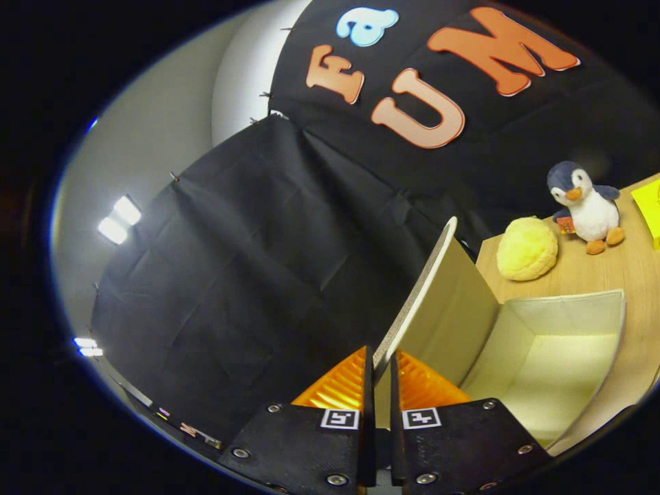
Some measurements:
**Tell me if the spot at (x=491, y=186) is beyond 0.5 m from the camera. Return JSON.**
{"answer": true}

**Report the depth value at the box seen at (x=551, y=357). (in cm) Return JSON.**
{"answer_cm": 18.6}

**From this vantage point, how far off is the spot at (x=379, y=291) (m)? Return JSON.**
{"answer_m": 0.908}

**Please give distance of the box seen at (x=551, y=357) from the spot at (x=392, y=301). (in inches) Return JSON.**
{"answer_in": 28.5}

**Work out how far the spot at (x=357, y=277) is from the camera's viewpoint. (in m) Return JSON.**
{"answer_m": 0.907}

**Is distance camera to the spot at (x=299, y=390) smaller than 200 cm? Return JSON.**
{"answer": true}

